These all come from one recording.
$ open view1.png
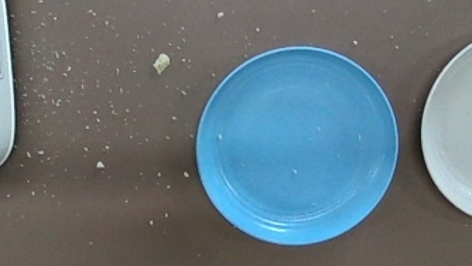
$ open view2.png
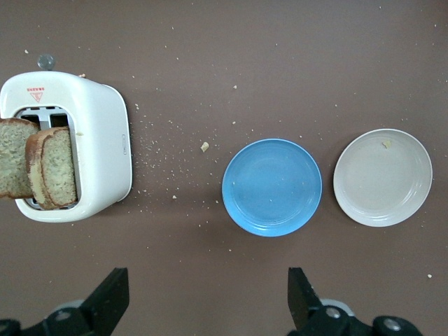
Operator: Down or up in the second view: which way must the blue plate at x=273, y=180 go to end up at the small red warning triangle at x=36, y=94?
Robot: up
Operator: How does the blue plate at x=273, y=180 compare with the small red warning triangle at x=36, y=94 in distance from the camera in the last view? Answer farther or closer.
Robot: farther
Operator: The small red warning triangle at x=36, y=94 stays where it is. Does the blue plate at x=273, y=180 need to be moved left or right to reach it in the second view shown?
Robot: left
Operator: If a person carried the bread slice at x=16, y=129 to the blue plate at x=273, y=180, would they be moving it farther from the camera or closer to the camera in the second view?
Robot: farther
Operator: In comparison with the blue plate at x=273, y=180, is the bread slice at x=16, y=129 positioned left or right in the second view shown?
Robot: left
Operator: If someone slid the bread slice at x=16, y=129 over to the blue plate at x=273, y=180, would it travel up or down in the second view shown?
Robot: down
